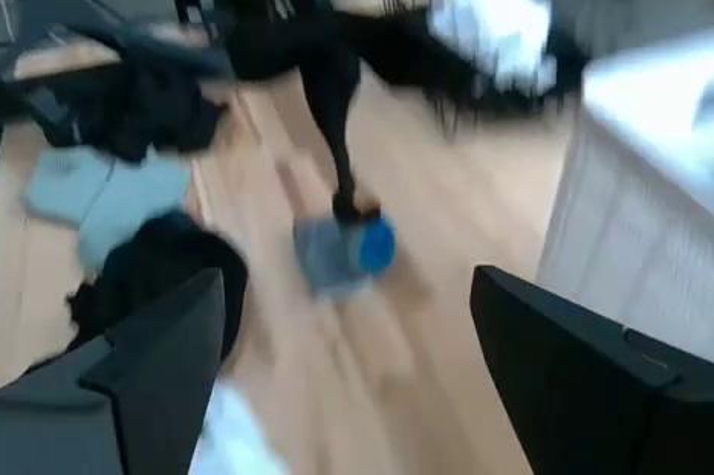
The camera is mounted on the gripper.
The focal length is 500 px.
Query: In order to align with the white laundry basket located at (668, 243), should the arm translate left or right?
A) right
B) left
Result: A) right
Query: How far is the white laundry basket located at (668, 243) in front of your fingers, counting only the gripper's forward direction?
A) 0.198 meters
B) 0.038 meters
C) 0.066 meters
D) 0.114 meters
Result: D) 0.114 meters
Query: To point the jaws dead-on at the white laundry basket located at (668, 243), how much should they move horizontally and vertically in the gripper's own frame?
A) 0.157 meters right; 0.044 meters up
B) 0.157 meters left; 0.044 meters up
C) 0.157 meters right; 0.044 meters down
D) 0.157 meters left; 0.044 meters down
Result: C) 0.157 meters right; 0.044 meters down
